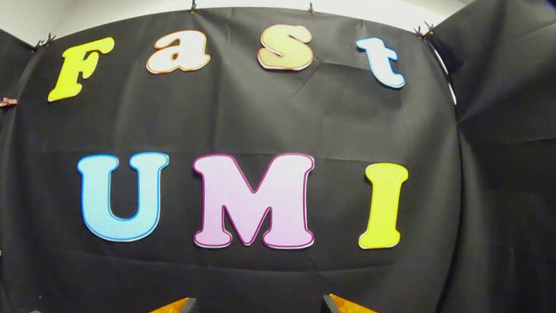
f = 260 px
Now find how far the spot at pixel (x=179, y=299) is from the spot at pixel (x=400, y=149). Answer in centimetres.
67.1 centimeters.
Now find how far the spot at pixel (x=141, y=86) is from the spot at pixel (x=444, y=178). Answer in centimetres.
83.8 centimeters.
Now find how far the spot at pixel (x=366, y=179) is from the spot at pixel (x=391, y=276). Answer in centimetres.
27.7 centimeters.
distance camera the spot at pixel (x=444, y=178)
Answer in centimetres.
59.6 centimeters.
